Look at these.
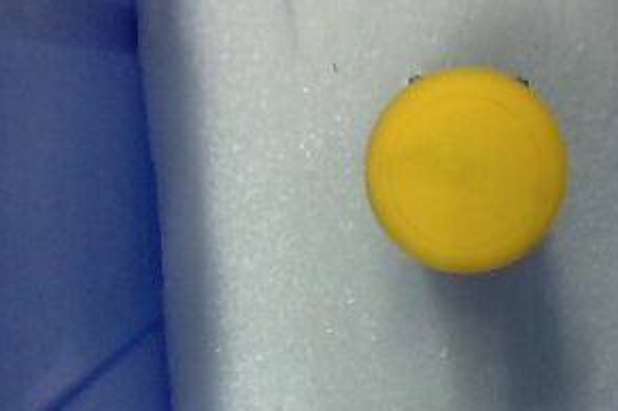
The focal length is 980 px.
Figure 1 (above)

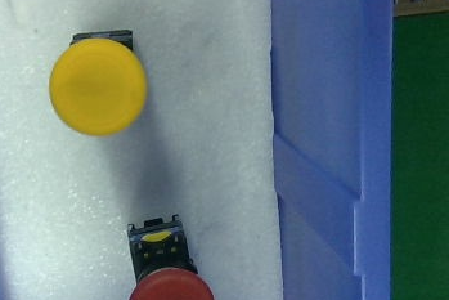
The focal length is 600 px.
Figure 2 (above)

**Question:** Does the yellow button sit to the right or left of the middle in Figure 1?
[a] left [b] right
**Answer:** [b]

